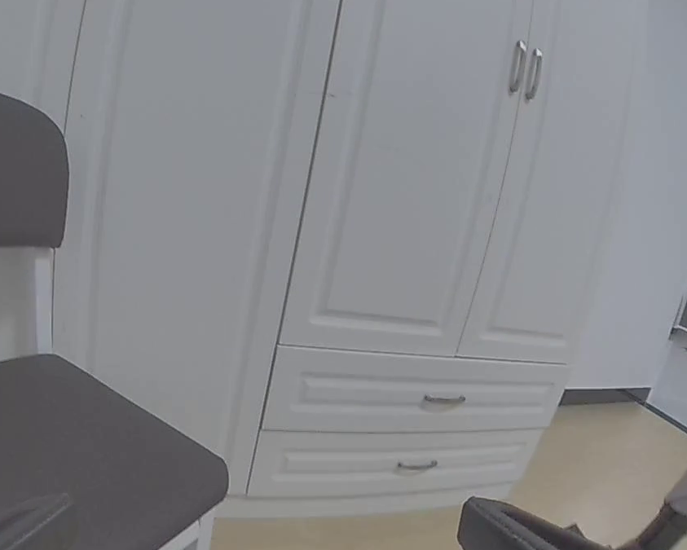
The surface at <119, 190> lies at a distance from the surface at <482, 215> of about 67.2 cm.
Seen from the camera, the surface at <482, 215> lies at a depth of 84.5 cm.
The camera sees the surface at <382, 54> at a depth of 69.3 cm.
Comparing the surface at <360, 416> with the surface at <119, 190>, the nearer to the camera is the surface at <119, 190>.
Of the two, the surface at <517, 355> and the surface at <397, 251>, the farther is the surface at <517, 355>.
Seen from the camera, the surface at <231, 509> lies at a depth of 83.0 cm.
